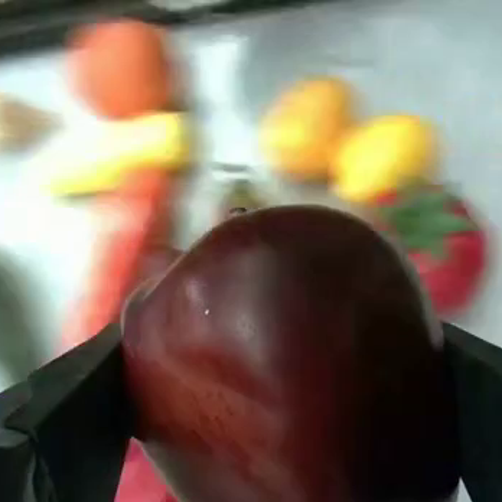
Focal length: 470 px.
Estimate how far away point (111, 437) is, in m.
0.085
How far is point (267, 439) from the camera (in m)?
0.070
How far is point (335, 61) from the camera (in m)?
0.346
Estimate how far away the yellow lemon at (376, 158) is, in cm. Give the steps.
Real size: about 5.7 cm
Edge pixels: (335, 175), (435, 134)
Apparent size = sqrt((435 - 335)^2 + (175 - 134)^2) = 108 px
Depth = focal length * real size / apparent size = 470 * 5.7 / 108 = 24.8 cm
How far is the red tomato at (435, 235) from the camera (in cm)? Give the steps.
Real size: about 5.5 cm
Edge pixels: (405, 193), (475, 291)
Apparent size = sqrt((475 - 405)^2 + (291 - 193)^2) = 120 px
Depth = focal length * real size / apparent size = 470 * 5.5 / 120 = 21.5 cm
